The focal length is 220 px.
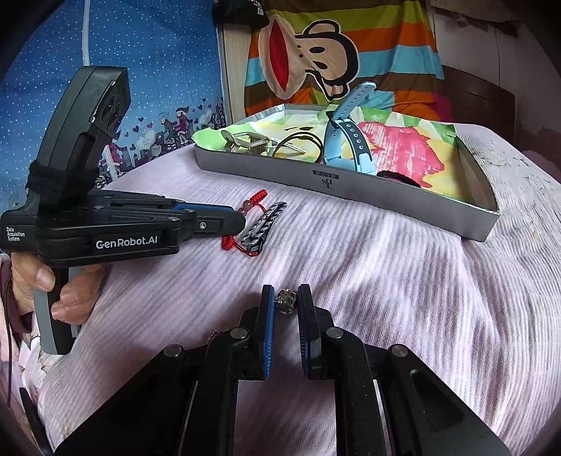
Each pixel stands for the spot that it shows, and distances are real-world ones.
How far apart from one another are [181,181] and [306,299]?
208 millimetres

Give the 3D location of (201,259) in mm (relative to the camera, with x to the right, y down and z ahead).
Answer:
(-58, 17, 147)

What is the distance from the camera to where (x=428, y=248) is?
121mm

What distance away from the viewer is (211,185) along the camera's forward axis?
0.723 feet

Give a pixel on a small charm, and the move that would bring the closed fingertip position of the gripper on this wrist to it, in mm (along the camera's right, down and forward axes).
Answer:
(285, 301), offset (1, -1, -15)

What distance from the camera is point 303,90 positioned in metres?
1.048

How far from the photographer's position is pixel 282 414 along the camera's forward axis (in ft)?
0.249

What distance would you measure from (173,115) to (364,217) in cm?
99.3

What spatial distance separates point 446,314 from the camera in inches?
3.42

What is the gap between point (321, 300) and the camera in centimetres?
11.6

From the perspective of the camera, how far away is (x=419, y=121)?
278 millimetres

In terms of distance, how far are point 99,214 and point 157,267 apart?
0.069 m

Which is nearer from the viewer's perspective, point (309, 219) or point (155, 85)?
point (309, 219)

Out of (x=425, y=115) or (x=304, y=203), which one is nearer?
(x=304, y=203)

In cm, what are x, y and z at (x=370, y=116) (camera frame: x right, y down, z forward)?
(15.7, -21.2, 31.6)

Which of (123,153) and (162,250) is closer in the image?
(162,250)

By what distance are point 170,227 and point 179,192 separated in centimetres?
13.8

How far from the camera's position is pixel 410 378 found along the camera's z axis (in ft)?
0.162
